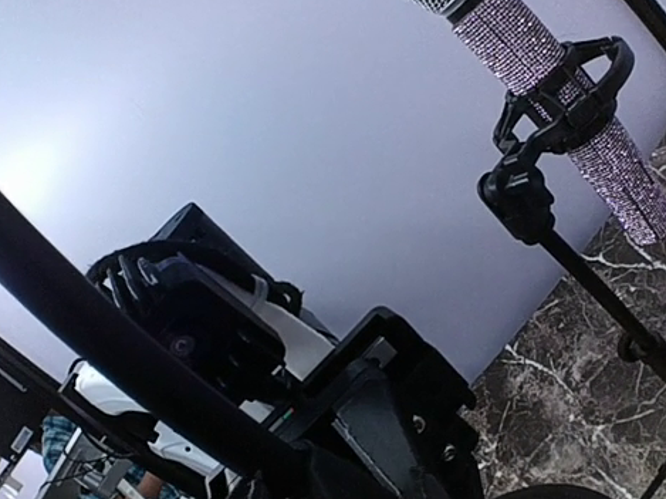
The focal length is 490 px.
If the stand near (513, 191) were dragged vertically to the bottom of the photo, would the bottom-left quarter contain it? no
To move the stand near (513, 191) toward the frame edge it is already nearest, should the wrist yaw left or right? left
